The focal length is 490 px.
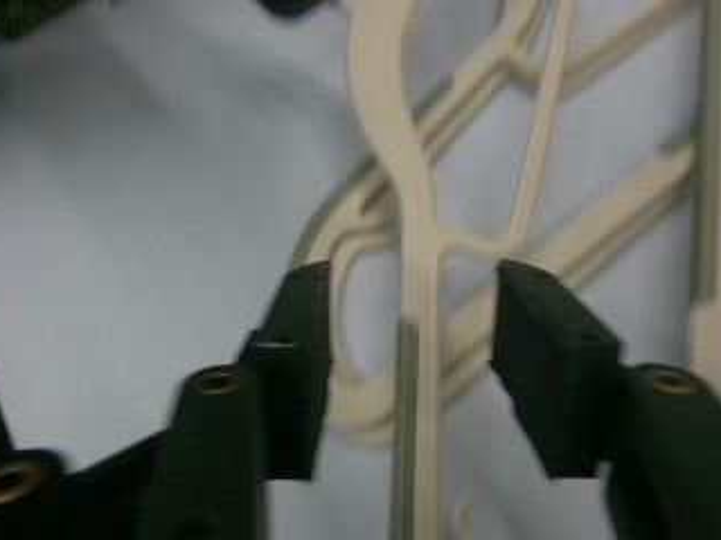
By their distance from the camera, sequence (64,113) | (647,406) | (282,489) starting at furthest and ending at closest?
1. (64,113)
2. (282,489)
3. (647,406)

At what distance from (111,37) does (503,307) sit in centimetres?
25.2

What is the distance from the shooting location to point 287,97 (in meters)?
0.208

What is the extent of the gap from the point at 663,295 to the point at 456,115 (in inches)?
3.73

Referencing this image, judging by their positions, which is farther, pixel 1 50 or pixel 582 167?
pixel 1 50

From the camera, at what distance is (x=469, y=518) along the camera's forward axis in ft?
0.414

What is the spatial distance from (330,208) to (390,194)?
0.022 m

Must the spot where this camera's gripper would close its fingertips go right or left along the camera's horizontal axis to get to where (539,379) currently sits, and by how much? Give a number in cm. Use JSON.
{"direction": "right", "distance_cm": 1.7}

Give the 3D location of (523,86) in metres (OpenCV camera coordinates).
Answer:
(0.064, -0.072, 0.189)

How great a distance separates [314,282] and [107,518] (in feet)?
0.166

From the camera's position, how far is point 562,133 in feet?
0.577

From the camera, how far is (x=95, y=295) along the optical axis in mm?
179

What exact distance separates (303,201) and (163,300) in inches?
2.38

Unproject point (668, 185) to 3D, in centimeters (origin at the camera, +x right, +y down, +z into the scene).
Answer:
(9.8, -2.7, 15.3)

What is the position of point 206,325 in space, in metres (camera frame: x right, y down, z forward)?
(-0.052, 0.018, 0.165)

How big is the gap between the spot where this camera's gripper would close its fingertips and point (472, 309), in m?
0.044

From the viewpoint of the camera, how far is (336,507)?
13.3 cm

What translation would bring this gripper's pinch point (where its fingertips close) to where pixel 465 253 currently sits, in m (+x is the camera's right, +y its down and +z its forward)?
(0.023, -0.012, 0.048)

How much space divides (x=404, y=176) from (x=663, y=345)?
0.090m

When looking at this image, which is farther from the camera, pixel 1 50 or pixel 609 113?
pixel 1 50

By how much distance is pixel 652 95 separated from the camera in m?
0.177

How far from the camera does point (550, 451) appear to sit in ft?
0.244

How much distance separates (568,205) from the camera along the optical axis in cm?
16.2

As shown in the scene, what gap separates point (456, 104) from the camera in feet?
0.597

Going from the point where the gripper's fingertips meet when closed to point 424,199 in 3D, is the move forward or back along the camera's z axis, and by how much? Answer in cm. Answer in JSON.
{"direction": "forward", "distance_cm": 3.7}

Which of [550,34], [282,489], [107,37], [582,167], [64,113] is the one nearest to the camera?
[282,489]
